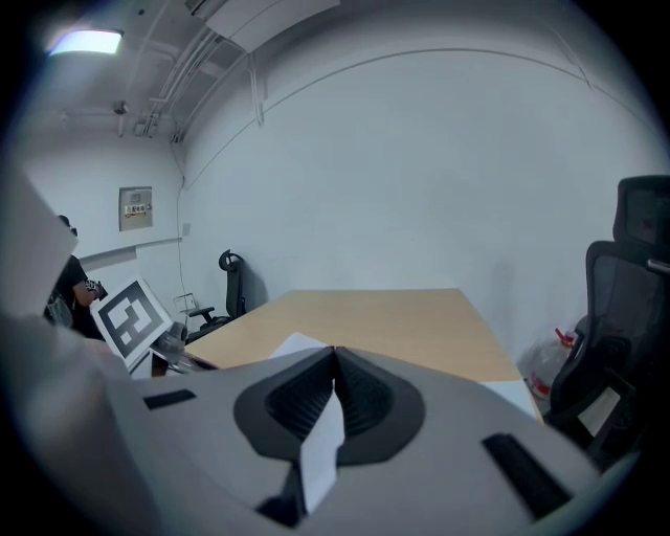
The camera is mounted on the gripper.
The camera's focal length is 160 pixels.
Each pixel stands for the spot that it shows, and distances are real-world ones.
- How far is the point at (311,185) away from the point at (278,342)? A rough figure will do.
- Approximately 81 centimetres.
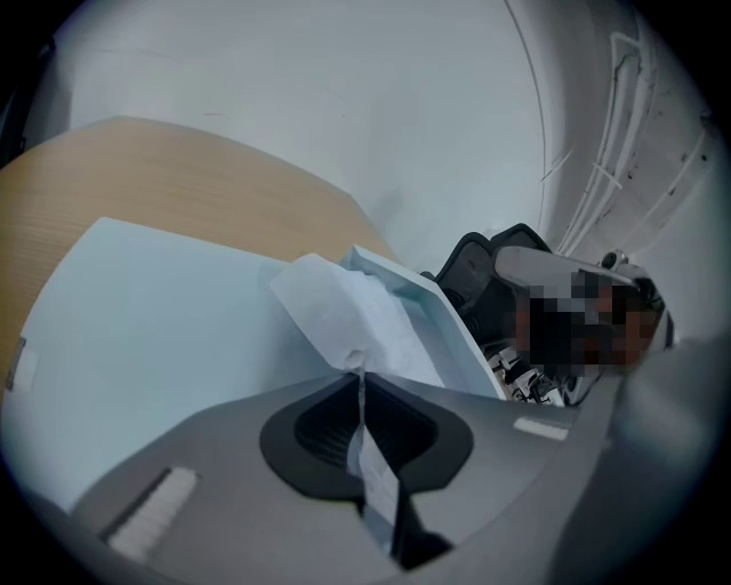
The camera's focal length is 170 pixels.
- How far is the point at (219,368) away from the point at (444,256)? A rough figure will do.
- Approximately 168 centimetres.
